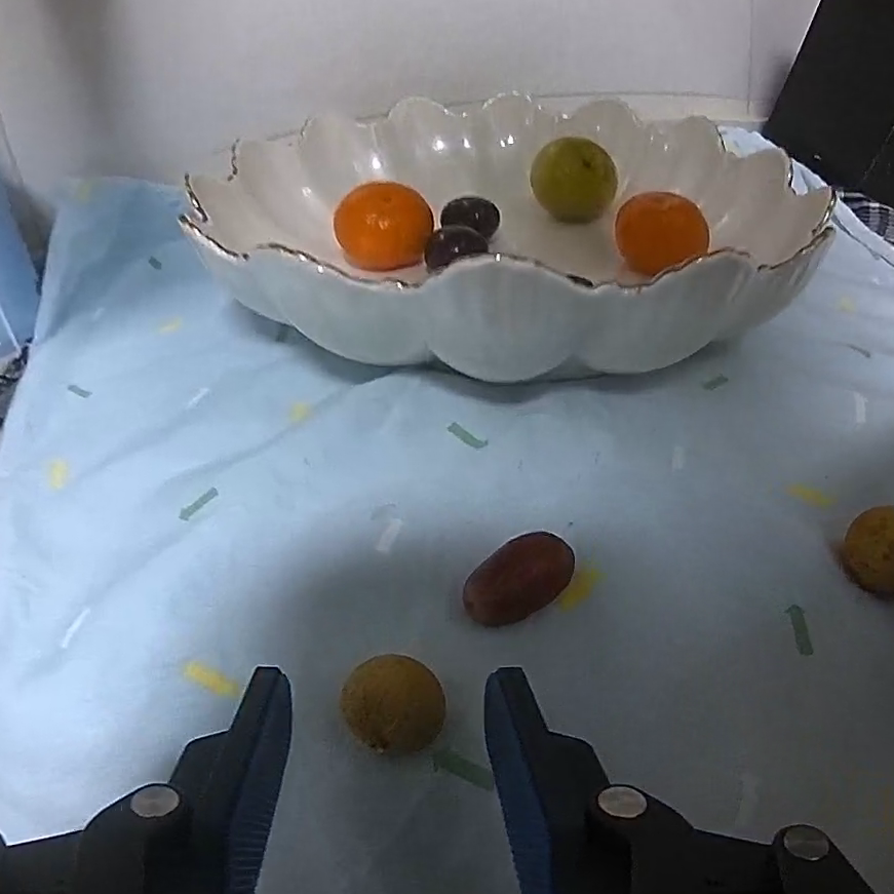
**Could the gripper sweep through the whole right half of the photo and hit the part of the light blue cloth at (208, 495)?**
no

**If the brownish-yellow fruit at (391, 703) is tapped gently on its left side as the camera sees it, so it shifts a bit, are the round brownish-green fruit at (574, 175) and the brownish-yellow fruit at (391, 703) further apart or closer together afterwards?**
closer together

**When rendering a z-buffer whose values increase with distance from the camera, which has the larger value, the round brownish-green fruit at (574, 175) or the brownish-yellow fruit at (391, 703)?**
the round brownish-green fruit

